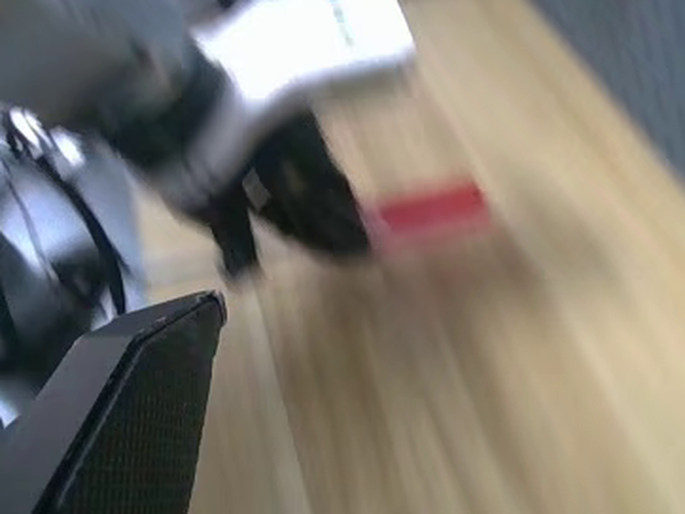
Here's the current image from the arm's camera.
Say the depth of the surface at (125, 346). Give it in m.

approximately 0.08 metres

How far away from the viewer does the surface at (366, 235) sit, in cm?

approximately 42 centimetres

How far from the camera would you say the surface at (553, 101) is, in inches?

approximately 19 inches

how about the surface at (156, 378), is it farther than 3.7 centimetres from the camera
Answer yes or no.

yes

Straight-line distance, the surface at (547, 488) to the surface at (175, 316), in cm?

approximately 26 centimetres

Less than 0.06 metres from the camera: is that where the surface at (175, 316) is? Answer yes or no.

no

